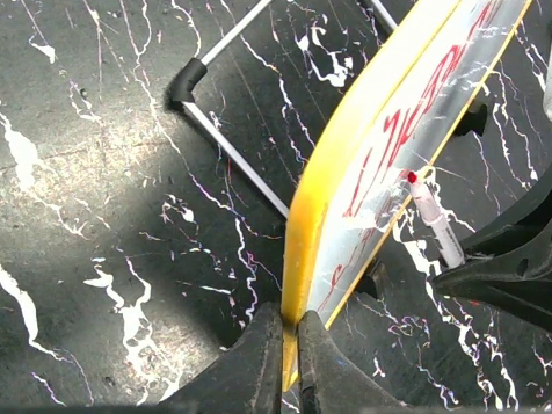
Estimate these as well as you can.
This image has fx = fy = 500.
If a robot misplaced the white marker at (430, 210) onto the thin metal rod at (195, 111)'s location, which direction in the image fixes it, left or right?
right
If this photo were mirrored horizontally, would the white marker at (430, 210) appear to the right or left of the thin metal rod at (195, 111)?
left
